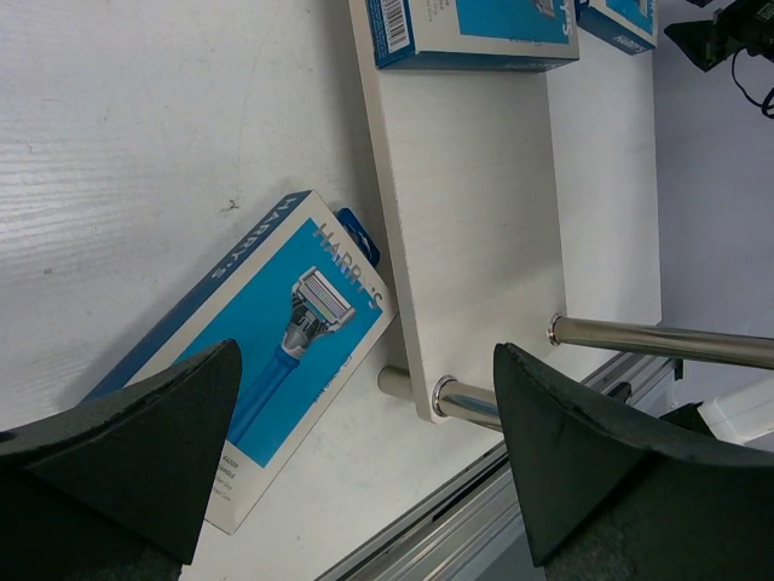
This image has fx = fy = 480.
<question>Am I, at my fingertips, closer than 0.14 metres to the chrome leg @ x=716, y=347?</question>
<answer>no</answer>
